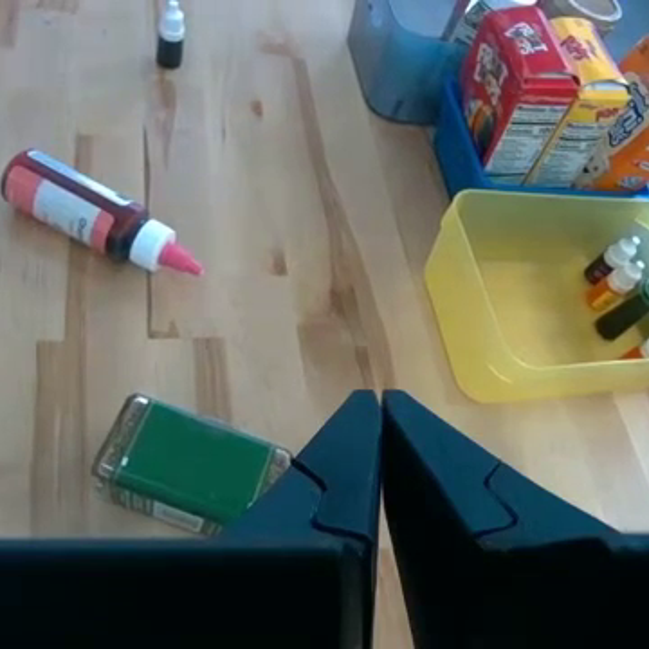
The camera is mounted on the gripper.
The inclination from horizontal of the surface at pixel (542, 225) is 84 deg.
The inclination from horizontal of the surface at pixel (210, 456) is 2 deg.
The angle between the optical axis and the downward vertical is 33 deg.
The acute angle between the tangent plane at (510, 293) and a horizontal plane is 0 deg.
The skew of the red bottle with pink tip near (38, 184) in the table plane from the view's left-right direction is 22 deg.
